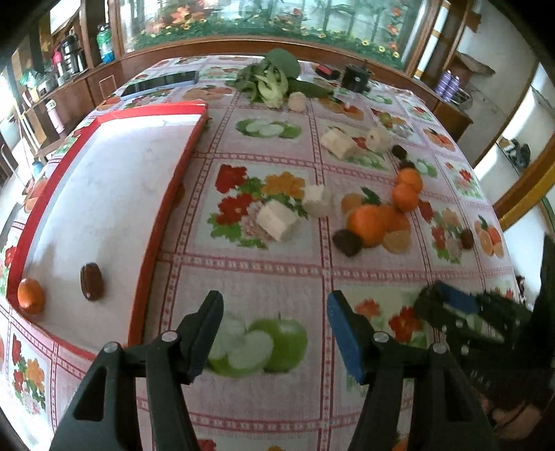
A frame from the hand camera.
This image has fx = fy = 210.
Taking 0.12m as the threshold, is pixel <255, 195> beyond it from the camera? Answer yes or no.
yes

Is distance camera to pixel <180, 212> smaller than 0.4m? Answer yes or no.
yes

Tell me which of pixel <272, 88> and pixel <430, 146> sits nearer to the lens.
pixel <272, 88>

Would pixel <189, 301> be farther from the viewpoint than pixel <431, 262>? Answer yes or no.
no

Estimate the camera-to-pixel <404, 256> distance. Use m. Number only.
0.187

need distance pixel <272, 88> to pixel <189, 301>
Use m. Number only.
0.296

